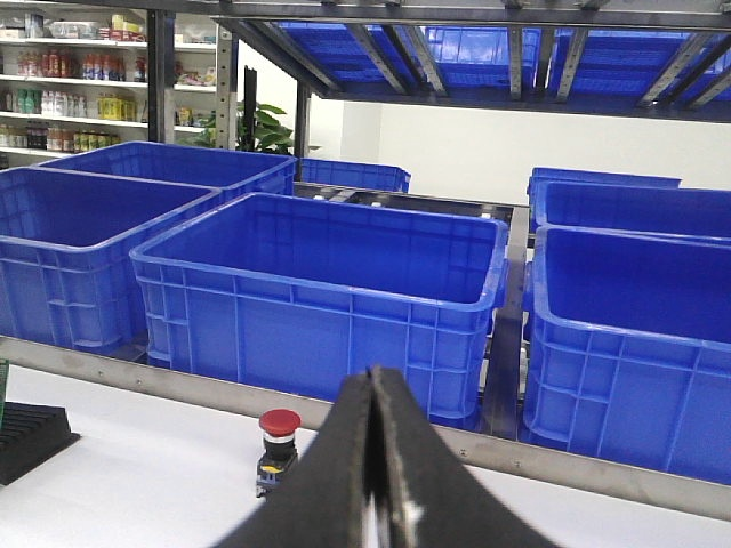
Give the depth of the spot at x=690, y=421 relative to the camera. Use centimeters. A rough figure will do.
Its depth is about 54 cm.

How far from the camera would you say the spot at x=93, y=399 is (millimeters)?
693 mm from the camera.

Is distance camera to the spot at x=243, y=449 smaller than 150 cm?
Yep.

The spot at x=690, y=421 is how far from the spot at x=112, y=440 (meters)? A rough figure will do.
I'd say 0.58 m.

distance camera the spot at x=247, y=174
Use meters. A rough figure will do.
Approximately 1.28 m.

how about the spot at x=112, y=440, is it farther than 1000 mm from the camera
Nope.

